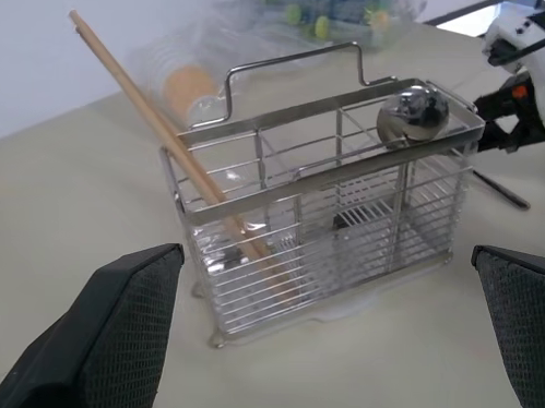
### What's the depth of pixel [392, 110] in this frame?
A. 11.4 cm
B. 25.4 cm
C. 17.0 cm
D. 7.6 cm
B. 25.4 cm

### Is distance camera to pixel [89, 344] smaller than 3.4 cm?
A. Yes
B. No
B. No

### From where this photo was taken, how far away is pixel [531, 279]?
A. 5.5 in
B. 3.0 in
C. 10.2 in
B. 3.0 in

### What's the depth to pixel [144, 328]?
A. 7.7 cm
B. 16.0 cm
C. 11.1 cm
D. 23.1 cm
A. 7.7 cm

